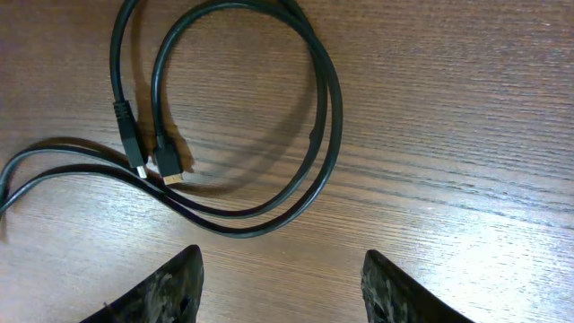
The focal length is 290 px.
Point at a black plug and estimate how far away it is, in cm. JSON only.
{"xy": [132, 142], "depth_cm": 19.2}
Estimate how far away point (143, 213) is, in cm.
23.2
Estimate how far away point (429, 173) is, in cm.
16.8
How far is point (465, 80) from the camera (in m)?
0.15
